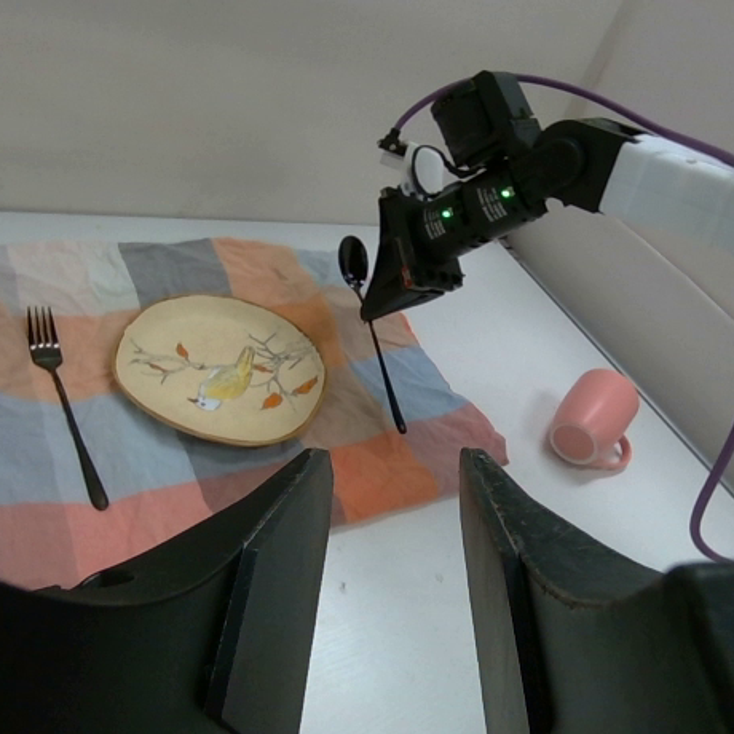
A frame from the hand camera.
Query: Find: distance between gripper tips and the cloth seen at (382,481).
Result: Around 17.1 inches, I'd say.
